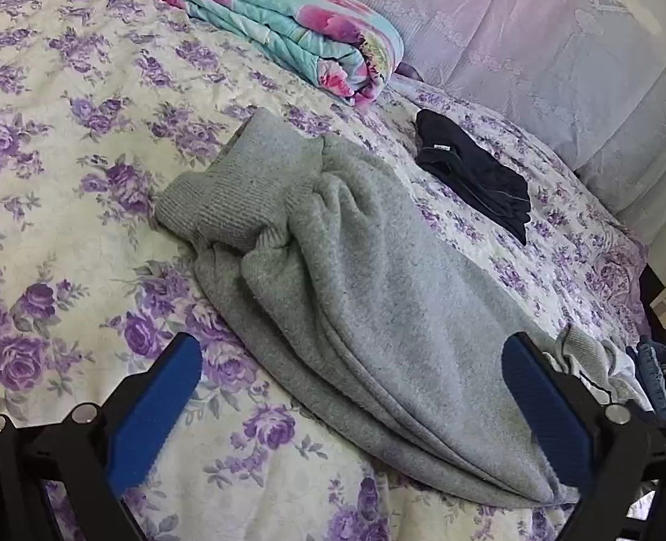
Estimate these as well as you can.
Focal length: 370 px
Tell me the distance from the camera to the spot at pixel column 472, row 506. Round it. 17cm
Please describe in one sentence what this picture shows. A gripper with blue-padded fingers is positioned over a bed with a floral cover, on which a grey garment lies among other fabric items.
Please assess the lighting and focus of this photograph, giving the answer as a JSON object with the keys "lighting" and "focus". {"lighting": "adequate, soft and fairly even", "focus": "mostly clear, with slightly soft detail"}
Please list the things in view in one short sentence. In view are a grey garment, a folded dark garment, a colourful rolled fabric, a floral bedspread, a pale curtain, some other clothing at the right edge and the gripper's two fingers.
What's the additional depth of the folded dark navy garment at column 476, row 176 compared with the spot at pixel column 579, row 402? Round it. 51cm
